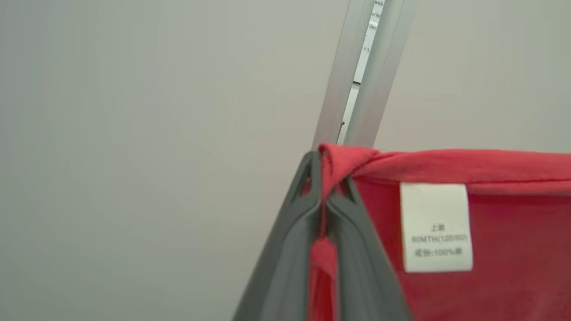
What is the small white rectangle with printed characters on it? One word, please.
Label
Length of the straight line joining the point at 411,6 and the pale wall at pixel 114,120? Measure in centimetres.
38.6 centimeters
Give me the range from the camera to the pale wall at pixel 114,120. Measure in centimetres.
33.4 centimeters
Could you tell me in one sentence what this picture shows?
A dark gray gripper is pinching the edge of a red piece of fabric with a white tag, in front of a pale surface.
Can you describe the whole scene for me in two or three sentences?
Two dark gray gripper fingers are closed on the edge of a red cloth, which spreads toward the right side of the view and has a white printed tag on it. Behind it is a plain, pale grayish surface. A slanted silvery metal rail or frame with a slot along it rises toward the top.
